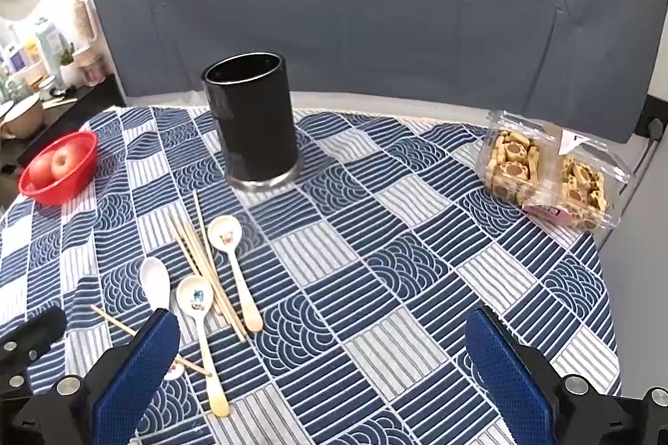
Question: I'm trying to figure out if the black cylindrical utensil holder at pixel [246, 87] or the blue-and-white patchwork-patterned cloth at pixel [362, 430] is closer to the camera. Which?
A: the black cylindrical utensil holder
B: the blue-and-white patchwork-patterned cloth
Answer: B

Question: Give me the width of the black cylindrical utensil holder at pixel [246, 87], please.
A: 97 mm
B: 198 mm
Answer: A

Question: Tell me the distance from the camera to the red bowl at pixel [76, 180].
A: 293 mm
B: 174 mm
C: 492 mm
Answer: C

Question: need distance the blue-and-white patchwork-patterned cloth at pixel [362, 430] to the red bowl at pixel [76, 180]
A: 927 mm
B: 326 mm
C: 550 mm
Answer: C

